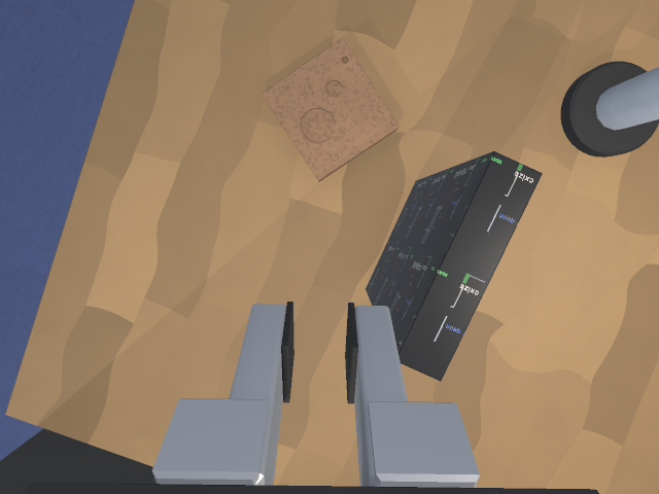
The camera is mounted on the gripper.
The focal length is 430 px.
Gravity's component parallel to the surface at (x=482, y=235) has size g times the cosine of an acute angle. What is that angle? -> roughly 90 deg
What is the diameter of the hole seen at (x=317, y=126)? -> roughly 3 centimeters
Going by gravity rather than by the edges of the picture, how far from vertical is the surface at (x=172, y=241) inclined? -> roughly 90 deg
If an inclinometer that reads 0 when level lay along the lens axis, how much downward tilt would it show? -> roughly 85 deg
